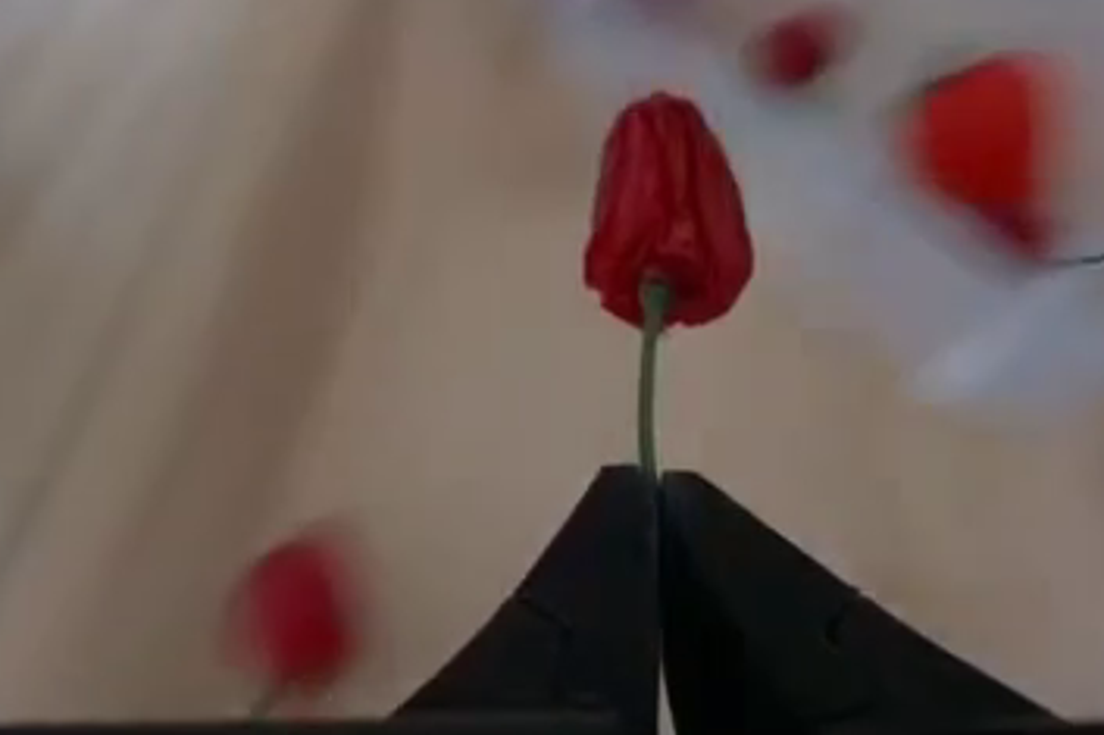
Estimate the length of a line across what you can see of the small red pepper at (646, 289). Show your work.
True size ≈ 1.9 cm
Edge pixels: (589, 289), (742, 289)
Size in the image = 742 - 589 = 153 px
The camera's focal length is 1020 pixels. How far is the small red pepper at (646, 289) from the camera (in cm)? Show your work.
Distance = focal length · true size / size in the image = 1020 · 1.9 / 153 = 12.7 cm
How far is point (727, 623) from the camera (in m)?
0.074
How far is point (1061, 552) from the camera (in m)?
0.210
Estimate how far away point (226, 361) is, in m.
0.229
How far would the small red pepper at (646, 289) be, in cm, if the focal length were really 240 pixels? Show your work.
Distance = focal length · true size / size in the image = 240 · 1.9 / 153 = 3.0 cm
